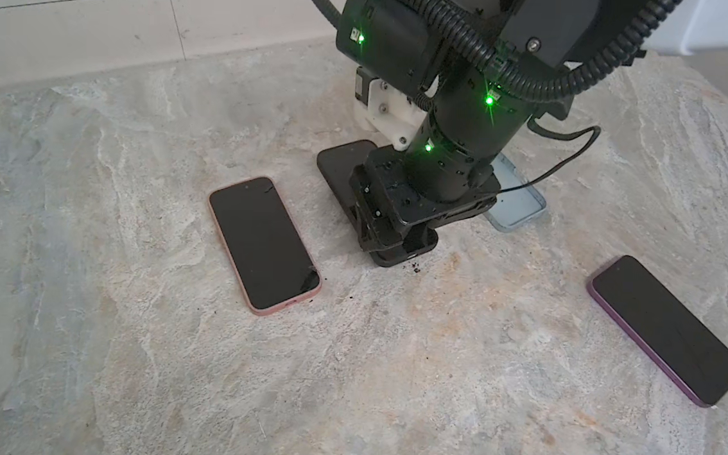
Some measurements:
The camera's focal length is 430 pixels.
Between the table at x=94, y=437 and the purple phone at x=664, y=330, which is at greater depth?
purple phone

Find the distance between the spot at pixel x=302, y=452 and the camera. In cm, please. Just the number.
32.7

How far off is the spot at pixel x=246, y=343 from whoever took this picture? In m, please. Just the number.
0.376

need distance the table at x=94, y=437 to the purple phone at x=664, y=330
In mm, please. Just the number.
522

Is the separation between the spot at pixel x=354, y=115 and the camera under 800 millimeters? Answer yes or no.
yes

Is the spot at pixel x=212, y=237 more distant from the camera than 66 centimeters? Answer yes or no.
no

